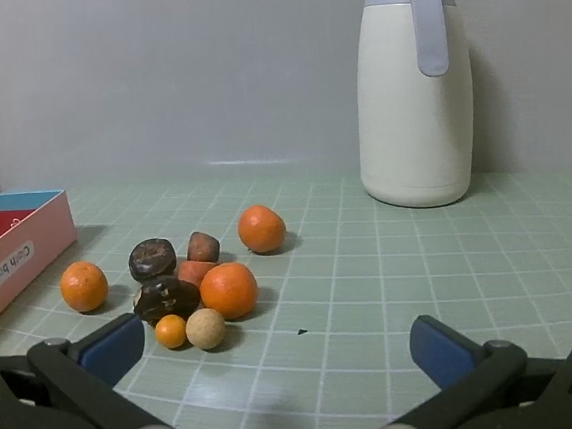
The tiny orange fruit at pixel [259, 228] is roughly 4 centimeters across.
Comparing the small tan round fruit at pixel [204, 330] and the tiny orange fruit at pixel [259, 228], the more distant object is the tiny orange fruit.
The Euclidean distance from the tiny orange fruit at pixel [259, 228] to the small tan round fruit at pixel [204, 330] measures 12 centimeters.
